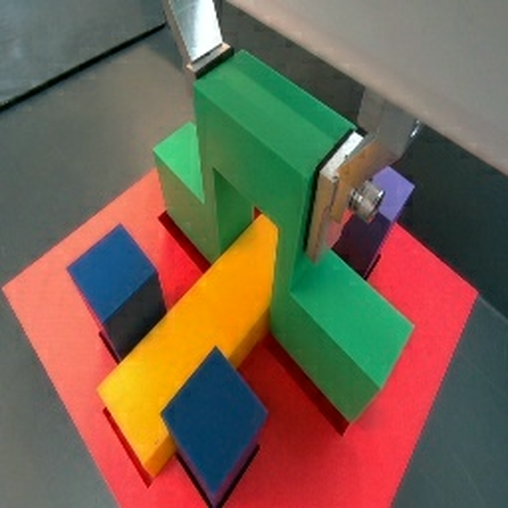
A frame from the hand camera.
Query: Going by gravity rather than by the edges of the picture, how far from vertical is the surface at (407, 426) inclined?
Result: 89°
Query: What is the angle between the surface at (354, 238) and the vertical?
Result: 0°
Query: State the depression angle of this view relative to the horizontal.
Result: 55°
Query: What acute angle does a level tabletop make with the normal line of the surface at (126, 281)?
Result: 89°
